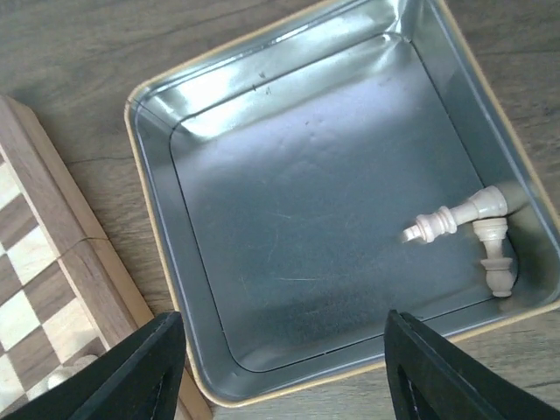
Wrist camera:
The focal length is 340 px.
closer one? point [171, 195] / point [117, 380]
point [117, 380]
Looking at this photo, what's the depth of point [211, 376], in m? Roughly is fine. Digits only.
0.18
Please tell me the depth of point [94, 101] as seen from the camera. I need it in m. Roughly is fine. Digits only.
0.27
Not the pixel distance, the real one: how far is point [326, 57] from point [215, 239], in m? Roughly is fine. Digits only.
0.14
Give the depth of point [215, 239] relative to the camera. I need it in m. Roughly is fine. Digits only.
0.23
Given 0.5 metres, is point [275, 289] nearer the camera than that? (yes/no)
yes
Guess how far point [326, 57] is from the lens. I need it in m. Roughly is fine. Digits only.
0.23
